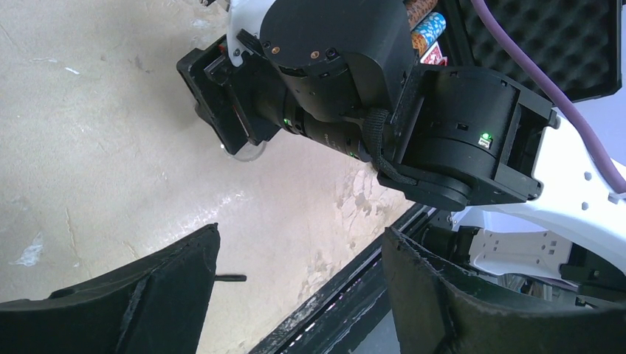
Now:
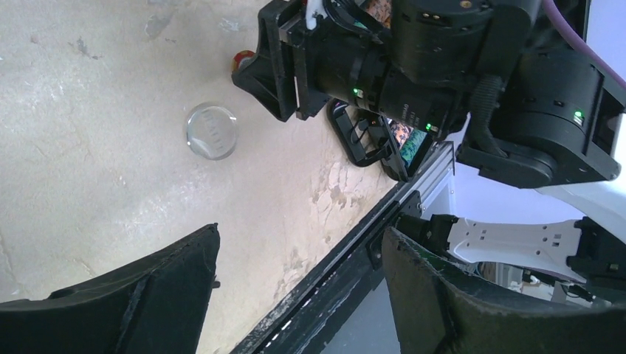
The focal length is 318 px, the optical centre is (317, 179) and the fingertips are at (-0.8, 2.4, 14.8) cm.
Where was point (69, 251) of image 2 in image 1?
[118, 234]
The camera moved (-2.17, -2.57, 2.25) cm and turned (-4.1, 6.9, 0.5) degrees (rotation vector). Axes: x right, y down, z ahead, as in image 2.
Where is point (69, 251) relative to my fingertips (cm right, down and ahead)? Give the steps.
In image 1: (118, 234)
Lens distortion: small
With the camera's turn undone = (118, 234) rotated by (4.1, -6.9, -0.5) degrees = (63, 217)
Shift in y = 217 − 251 = -34 px
Pixels from centre = 217 − 179 = 38 px
Depth = (focal length × move down − pixels from centre × move ahead) ÷ shift = (318 × (-2.57) − 38 × 2.25) ÷ (-34) = (-817.26 − 85.5) ÷ (-34) = -902.76 ÷ (-34) = 26.6 cm
Right of the camera ≈ -21.1 cm
Down from the camera ≈ 6.1 cm
Offset = (right, down, depth) − fingertips = (-21.1, 6.1, 26.6) − (-0.8, 2.4, 14.8) = (-20.3, 3.7, 11.8) cm
Would the fingertips close on that exact spot? no
